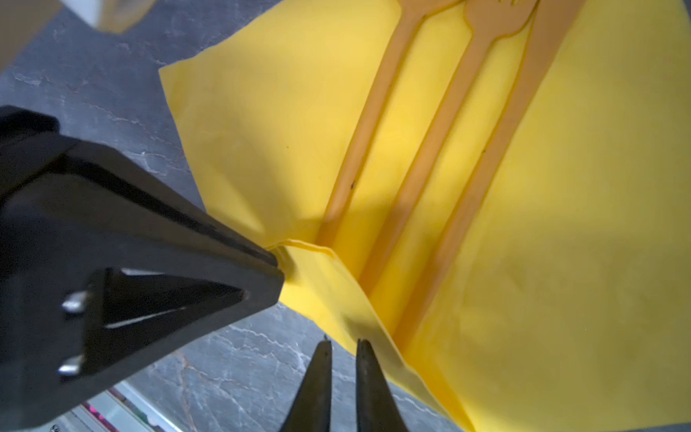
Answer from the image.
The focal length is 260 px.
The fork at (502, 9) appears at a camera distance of 94 millimeters.
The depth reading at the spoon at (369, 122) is 113 millimeters.
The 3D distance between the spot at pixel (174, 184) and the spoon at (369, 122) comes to 121 millimeters.
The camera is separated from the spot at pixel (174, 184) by 154 millimeters.
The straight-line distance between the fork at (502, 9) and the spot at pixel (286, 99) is 93 millimeters.
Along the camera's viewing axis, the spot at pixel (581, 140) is 93 millimeters out.
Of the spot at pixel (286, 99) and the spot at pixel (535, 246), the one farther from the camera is the spot at pixel (286, 99).
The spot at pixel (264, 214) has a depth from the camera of 135 millimeters.
